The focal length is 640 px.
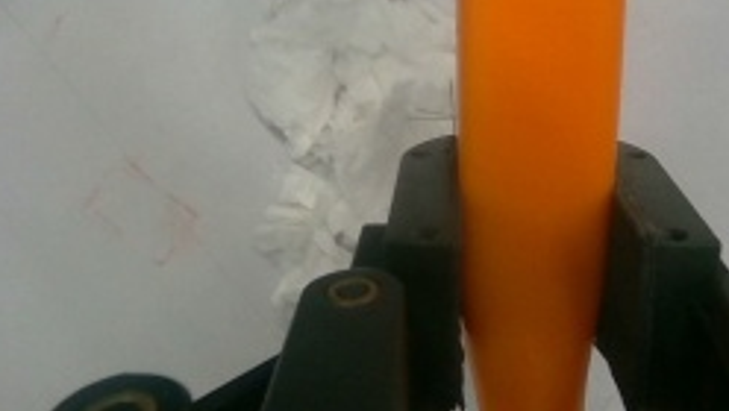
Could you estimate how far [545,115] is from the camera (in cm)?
8.0

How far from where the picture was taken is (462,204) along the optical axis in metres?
0.089

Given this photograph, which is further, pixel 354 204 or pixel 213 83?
pixel 213 83

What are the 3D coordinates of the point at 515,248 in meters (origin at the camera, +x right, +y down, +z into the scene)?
(0.021, 0.006, 0.086)

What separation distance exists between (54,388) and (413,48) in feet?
0.599

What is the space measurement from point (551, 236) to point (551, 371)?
21 millimetres

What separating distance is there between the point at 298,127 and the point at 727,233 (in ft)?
0.528

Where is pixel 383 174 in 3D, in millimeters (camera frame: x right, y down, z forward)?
(8, -12, 239)

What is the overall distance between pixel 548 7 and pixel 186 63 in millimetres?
219

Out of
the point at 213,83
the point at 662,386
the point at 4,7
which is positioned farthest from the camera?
the point at 4,7

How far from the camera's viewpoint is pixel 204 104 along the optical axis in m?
0.265

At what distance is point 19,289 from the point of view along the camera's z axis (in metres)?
0.271

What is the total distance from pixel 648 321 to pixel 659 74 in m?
0.172

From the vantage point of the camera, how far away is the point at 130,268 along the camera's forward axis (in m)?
0.260

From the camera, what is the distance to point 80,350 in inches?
10.20

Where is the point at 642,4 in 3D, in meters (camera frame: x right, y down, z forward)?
(0.104, -0.075, 0.222)

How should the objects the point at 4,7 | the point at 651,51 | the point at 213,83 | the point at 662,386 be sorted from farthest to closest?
the point at 4,7 > the point at 213,83 > the point at 651,51 > the point at 662,386

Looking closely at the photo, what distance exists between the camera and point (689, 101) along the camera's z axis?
0.213 m

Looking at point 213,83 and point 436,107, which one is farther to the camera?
point 213,83

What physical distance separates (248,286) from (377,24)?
0.365ft

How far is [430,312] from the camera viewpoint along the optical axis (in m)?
0.078

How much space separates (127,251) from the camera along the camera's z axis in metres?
0.262
